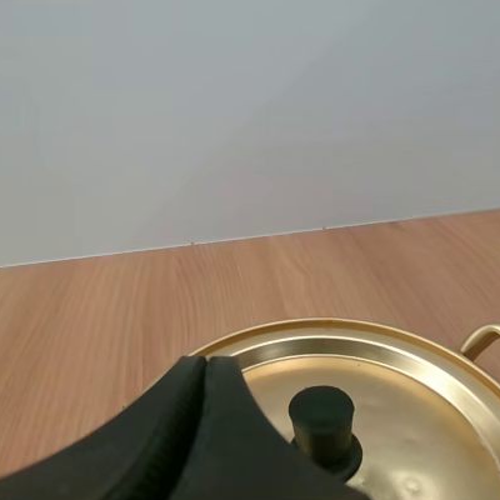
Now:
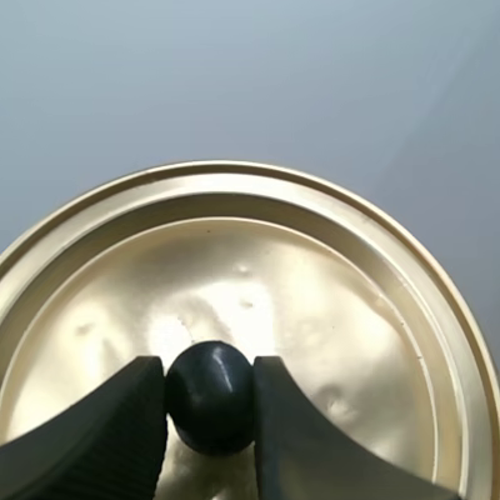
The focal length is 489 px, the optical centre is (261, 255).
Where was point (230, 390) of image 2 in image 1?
moved
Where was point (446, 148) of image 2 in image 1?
out of view
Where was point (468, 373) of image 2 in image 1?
moved
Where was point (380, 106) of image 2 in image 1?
out of view
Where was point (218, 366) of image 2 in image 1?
moved
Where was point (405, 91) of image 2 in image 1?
out of view
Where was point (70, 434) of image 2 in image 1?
on the gripper
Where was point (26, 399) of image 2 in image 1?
out of view
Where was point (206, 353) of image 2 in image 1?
moved
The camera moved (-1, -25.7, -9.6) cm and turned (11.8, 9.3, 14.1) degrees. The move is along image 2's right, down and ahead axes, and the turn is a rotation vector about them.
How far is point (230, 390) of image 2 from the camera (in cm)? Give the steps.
Same point in image 1: it moved, so can't triangulate
Depth ≈ 12.1 cm
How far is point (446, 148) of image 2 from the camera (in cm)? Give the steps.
Same point in image 1: out of view, so can't triangulate
Depth ≈ 58.3 cm
